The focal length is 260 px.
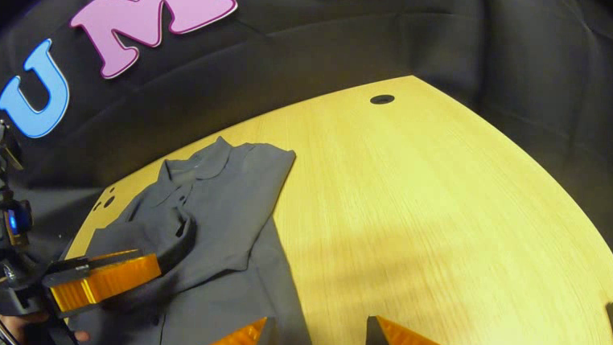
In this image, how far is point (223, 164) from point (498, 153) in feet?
1.53

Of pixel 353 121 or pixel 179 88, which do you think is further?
pixel 179 88

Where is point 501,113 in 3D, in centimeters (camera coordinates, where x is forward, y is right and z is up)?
(49.8, 48.0, 19.3)

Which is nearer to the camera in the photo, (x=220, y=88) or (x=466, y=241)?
(x=466, y=241)

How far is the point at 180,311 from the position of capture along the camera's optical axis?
0.23 meters

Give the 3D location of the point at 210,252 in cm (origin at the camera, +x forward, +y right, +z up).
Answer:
(28.6, -11.9, -10.7)

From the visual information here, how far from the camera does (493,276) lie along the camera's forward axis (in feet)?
0.52

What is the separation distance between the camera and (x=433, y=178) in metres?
0.28

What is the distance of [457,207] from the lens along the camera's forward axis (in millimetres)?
232

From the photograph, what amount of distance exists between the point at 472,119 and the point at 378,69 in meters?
0.33

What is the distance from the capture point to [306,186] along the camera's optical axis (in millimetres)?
345

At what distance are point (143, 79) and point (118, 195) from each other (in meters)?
0.40

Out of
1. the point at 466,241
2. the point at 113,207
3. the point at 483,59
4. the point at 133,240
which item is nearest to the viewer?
the point at 466,241

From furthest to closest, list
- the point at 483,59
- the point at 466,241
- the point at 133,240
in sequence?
the point at 483,59, the point at 133,240, the point at 466,241

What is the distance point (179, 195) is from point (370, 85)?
533 mm

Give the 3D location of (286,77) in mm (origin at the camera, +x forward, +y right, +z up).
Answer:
(595, -48, 266)

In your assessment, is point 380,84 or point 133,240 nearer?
point 133,240

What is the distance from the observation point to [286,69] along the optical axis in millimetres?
578

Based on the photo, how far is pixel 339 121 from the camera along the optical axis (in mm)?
484

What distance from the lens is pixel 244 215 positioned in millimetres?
323

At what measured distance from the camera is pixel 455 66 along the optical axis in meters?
0.55

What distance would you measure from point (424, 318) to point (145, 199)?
0.59 m

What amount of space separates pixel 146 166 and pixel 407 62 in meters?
0.84
